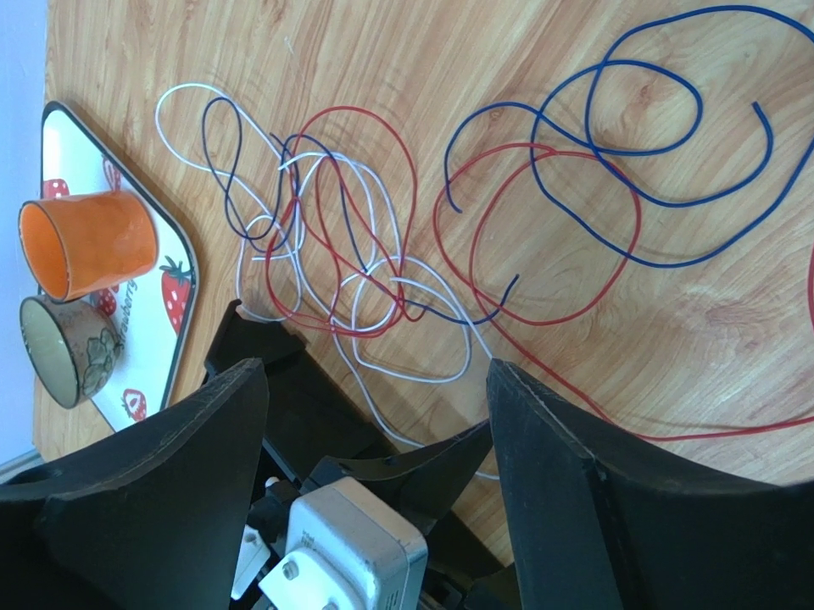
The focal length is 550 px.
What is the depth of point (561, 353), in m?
0.295
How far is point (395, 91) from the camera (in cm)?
31.0
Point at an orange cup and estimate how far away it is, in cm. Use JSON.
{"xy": [84, 231], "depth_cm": 45.2}
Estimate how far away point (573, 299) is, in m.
0.282
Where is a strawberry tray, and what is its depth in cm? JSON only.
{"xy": [144, 303], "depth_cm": 56.1}
